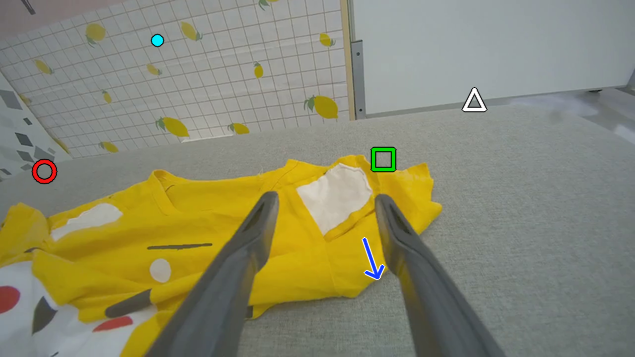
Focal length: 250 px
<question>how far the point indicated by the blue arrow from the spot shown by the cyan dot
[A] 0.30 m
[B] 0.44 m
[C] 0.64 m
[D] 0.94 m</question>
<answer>D</answer>
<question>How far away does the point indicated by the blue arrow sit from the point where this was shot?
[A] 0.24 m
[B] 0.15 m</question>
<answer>B</answer>
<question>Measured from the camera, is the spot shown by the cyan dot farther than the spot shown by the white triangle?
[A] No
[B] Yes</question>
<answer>A</answer>
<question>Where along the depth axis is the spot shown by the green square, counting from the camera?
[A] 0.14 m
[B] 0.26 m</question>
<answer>B</answer>
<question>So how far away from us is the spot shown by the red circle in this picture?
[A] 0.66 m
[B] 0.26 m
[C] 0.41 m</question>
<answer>C</answer>
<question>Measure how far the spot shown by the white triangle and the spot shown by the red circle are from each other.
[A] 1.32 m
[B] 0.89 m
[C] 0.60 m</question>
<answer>A</answer>
